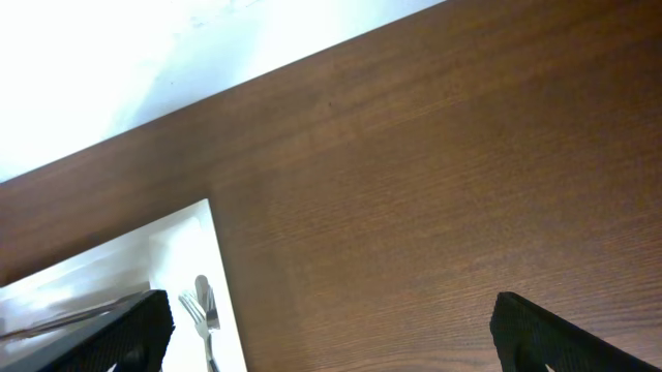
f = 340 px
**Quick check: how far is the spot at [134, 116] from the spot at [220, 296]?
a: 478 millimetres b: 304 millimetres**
b

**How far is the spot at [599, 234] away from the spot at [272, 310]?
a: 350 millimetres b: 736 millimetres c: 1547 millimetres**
a

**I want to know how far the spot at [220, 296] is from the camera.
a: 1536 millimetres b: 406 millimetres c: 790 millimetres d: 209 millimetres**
b

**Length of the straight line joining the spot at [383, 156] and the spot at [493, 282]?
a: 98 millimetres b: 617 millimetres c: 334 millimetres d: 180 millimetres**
d

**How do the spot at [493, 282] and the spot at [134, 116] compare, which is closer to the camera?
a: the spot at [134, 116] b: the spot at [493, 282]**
b

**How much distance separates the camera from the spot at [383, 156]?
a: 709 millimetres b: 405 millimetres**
b

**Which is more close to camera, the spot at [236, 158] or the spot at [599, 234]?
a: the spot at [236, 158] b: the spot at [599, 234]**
b

